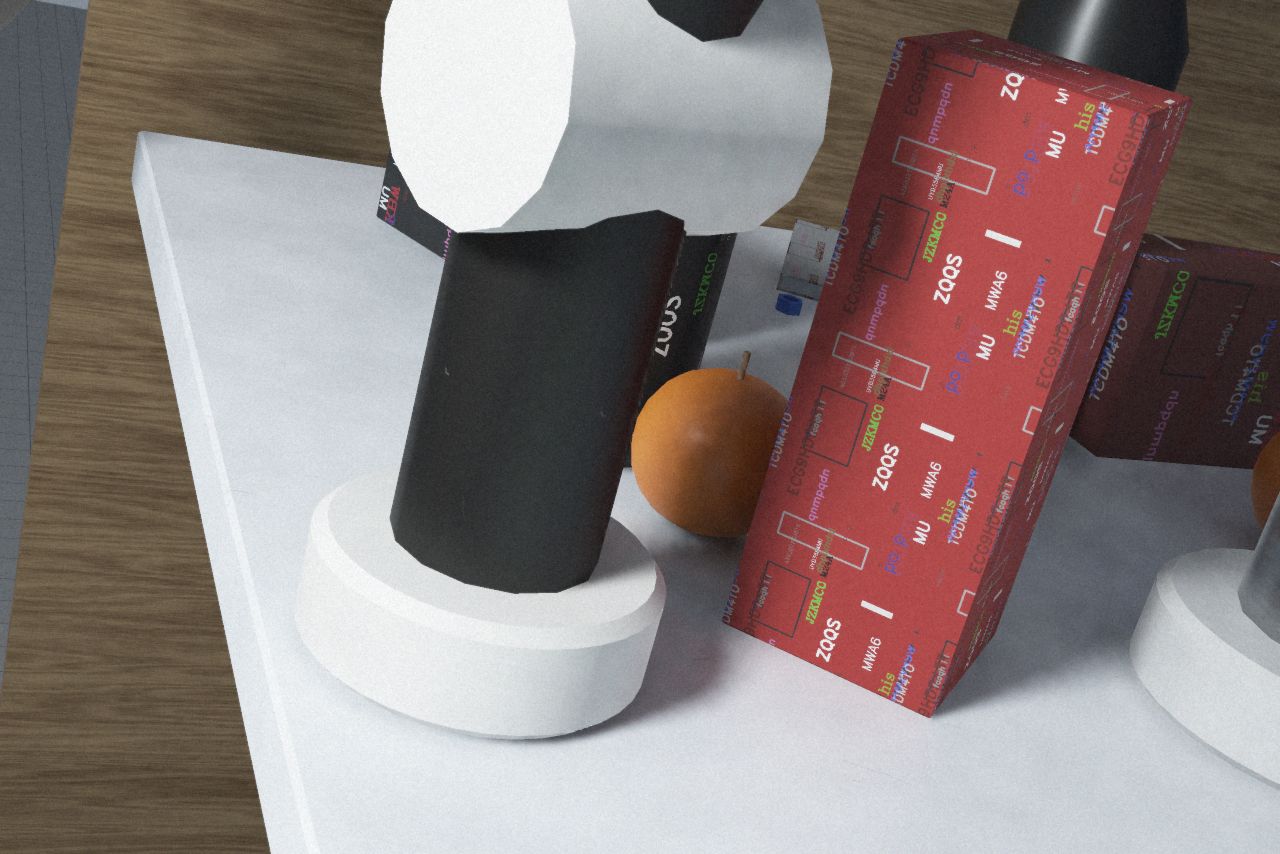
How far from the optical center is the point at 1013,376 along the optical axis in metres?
0.49

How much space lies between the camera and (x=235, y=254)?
762 mm

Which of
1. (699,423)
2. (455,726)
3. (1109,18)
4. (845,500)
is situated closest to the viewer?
(455,726)

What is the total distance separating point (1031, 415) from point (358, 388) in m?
0.28

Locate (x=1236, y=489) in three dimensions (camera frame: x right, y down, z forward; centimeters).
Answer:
(28.1, 2.9, 80.7)

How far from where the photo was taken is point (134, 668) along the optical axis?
55.75 inches

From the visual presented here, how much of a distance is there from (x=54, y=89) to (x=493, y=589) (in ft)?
13.09

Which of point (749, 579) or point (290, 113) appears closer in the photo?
point (749, 579)

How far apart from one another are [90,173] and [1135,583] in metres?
0.85

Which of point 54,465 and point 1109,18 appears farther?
point 54,465

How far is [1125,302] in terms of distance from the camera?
78.9 centimetres

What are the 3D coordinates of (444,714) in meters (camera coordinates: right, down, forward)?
(-0.051, 0.076, 0.450)

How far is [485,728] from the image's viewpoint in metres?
0.45

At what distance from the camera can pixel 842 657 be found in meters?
0.54

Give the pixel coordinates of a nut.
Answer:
[789, 304]

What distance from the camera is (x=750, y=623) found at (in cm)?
54.8

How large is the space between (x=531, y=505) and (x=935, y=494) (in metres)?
0.13

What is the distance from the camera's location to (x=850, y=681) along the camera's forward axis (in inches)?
21.17
